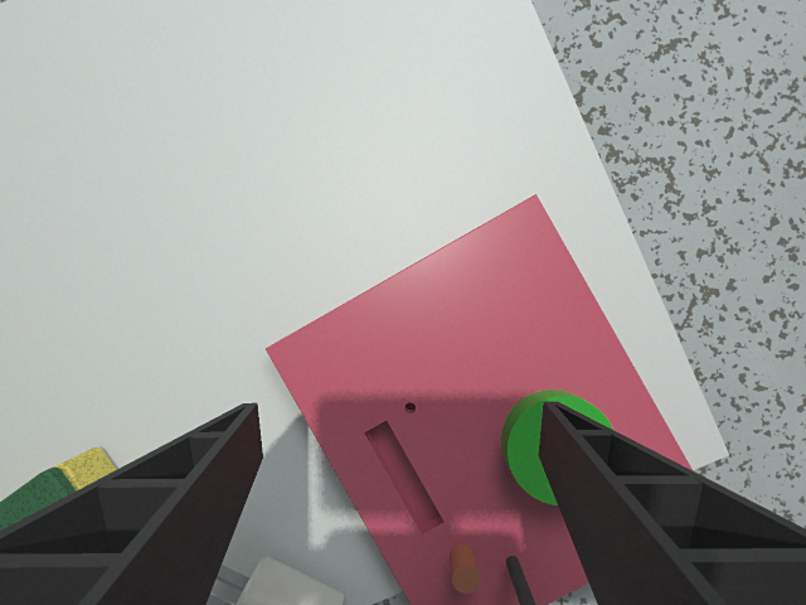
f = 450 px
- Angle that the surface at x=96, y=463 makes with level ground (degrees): 90
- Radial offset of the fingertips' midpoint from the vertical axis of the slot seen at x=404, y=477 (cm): 3.5
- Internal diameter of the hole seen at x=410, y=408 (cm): 0.4
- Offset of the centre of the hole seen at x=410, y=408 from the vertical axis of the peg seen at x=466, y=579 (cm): 6.2
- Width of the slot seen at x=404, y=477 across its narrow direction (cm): 1.0
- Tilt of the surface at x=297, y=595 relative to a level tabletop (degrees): 90
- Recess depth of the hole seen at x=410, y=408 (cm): 0.6
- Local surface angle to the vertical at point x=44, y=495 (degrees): 90
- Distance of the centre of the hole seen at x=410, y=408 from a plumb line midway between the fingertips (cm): 0.8
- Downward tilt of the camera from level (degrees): 88
